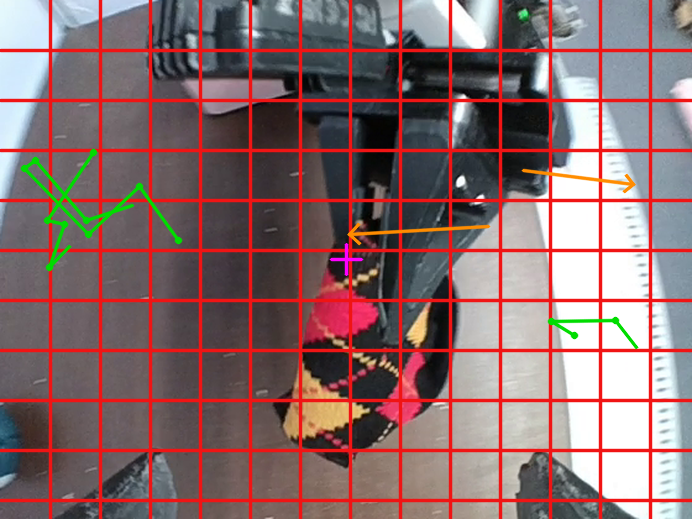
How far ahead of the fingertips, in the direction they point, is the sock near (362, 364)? The sock near (362, 364) lies ahead of the gripper tips, along the gripper axis, by 4.9 cm.
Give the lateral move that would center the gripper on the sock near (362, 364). The sideways correction needed to align the end effector with the sock near (362, 364) is 0.5 cm to the right.
